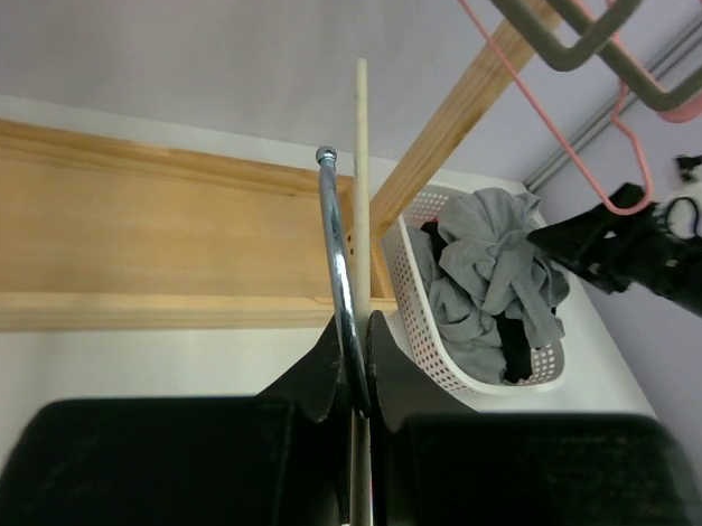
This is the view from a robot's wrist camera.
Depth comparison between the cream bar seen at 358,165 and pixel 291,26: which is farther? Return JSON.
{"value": "pixel 291,26"}

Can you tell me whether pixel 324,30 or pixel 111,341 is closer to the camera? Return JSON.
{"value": "pixel 111,341"}

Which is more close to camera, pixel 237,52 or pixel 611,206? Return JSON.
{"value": "pixel 611,206"}

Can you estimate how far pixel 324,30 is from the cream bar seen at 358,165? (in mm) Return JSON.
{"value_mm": 505}

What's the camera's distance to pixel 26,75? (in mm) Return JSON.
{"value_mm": 553}

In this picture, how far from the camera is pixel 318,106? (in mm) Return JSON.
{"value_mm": 710}

